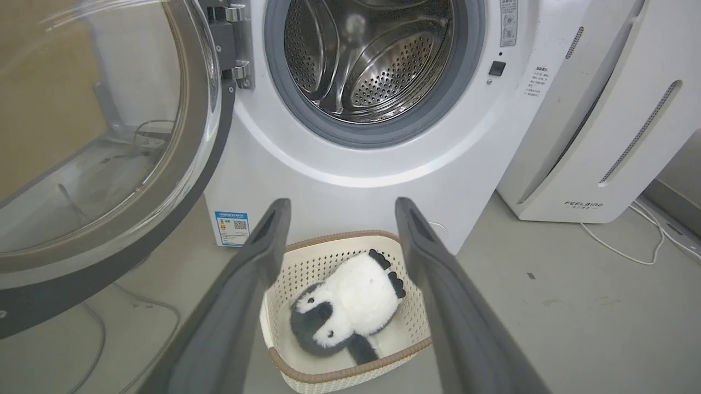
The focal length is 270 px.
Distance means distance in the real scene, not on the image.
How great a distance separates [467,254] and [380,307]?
392 millimetres

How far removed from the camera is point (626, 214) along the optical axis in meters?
0.995

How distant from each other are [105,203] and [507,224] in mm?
1006

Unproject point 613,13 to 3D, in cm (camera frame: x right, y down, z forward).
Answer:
(62.1, -41.3, 57.2)

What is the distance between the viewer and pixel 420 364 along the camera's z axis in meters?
0.512

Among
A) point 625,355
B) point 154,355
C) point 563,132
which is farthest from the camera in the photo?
point 563,132

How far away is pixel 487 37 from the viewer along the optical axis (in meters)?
0.411

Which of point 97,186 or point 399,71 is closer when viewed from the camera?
point 97,186

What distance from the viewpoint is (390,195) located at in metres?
0.566

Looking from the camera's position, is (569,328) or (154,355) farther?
(569,328)

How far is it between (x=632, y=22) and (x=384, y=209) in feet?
2.268

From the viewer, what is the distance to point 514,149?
20.19 inches

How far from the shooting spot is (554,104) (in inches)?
29.75

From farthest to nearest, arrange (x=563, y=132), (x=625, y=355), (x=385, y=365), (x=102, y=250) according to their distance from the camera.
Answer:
(x=563, y=132) > (x=625, y=355) > (x=385, y=365) > (x=102, y=250)

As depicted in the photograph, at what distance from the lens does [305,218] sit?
59.6cm

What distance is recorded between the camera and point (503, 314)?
2.018 feet

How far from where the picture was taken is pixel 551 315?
62.5 cm

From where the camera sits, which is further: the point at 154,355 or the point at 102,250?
the point at 154,355

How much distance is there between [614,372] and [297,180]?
0.785 meters

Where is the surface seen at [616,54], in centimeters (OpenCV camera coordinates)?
(63.2, -31.9, 58.2)

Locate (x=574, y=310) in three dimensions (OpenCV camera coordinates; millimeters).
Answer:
(568, 300, 641)

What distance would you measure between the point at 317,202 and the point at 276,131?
0.169 m

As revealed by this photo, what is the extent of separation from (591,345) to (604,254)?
38.3 cm
